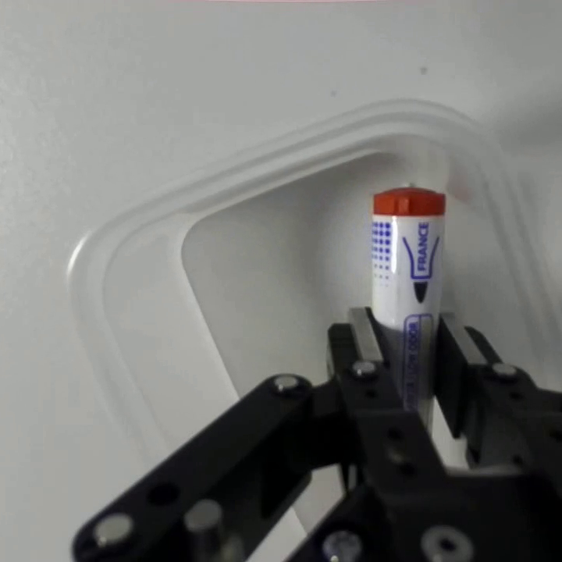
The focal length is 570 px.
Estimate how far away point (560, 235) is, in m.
0.185
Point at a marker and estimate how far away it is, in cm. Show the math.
Position in the image: (407, 217)
Endpoints: (372, 304), (439, 307)
Apparent size = √((439 - 372)² + (307 - 304)²) = 67 px
True size ≈ 1.8 cm
Depth = focal length · true size / apparent size = 570 · 1.8 / 67 = 15.3 cm
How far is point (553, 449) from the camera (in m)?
0.096
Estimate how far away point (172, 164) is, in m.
0.180
